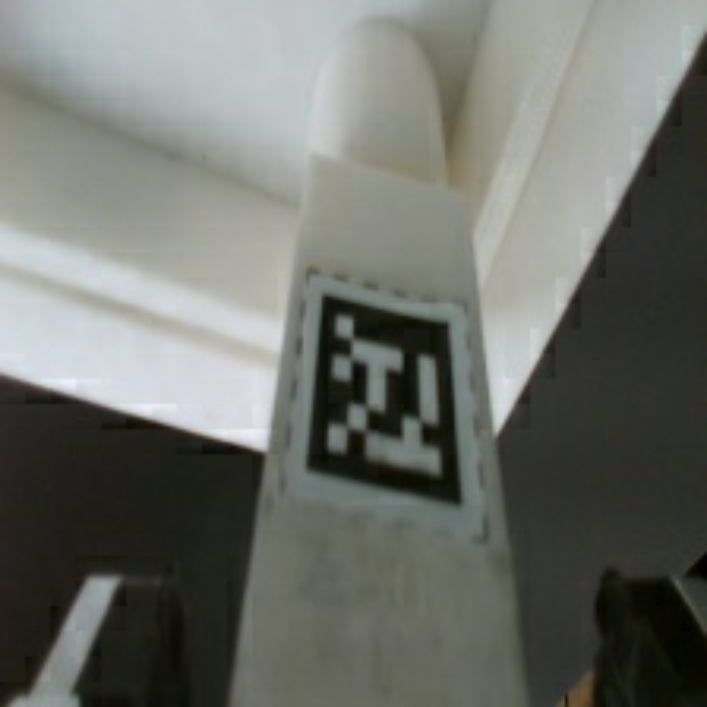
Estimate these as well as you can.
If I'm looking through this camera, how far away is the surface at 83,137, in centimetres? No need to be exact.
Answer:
12 centimetres from the camera.
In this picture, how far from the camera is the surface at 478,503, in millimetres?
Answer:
66 millimetres or so.
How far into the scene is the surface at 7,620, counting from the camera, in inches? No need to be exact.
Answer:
Roughly 9 inches.
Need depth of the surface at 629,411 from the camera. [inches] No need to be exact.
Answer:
Roughly 7 inches.
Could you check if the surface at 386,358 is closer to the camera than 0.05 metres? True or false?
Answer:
false
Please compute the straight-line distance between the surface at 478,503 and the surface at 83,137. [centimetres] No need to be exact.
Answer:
It's about 10 centimetres.
